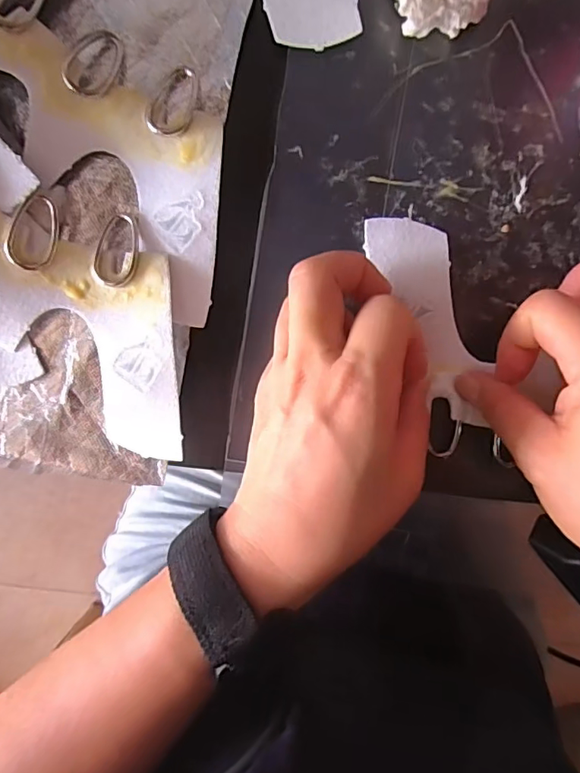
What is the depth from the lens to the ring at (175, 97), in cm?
22.7
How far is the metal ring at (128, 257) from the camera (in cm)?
23.2
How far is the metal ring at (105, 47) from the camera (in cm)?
22.6
